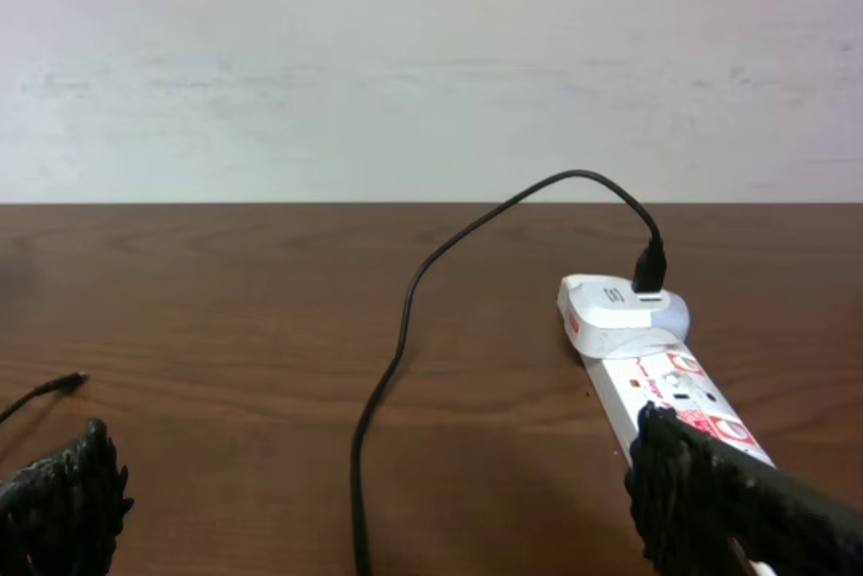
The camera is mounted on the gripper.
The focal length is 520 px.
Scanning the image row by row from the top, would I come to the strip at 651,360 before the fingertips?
Yes.
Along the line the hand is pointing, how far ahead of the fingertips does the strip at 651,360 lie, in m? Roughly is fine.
0.20 m from the fingertips.
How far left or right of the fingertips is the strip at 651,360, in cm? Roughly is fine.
18 cm to the right to line up with the strip at 651,360.
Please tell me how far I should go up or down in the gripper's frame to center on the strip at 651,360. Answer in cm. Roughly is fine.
The gripper's vertical error to the strip at 651,360, expressed in its own frame, is 11 cm down.
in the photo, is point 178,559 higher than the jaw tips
No.
